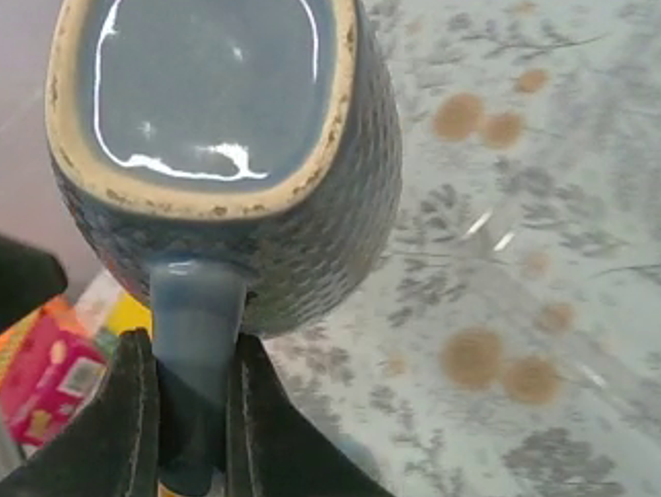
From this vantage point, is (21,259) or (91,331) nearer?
(21,259)

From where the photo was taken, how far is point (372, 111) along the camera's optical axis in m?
0.12

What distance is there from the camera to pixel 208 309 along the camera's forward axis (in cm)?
12.0

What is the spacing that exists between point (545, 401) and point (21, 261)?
0.32m

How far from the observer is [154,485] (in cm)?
7.8

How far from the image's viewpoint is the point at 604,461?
1.440 ft

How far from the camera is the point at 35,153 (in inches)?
28.75

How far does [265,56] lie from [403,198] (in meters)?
0.48

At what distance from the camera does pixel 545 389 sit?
0.47m

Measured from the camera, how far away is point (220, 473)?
125 millimetres

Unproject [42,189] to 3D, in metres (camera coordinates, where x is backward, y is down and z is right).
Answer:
(-0.750, -0.057, -0.278)

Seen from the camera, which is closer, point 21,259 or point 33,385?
point 21,259

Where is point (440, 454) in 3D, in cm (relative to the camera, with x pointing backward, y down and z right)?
(-49.1, 12.2, 6.3)

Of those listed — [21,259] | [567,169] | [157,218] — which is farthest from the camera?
[567,169]

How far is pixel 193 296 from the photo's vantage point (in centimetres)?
11.9

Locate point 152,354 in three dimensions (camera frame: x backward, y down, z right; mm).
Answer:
(-127, 17, -28)

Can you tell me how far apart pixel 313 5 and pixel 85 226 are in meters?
0.05

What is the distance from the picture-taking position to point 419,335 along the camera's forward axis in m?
0.53

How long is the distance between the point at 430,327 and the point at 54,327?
362 millimetres

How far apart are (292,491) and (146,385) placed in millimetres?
40

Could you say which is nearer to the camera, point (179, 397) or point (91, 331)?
point (179, 397)

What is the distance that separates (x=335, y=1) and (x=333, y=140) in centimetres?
2.0

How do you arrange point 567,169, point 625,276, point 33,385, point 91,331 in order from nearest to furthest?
1. point 625,276
2. point 567,169
3. point 33,385
4. point 91,331
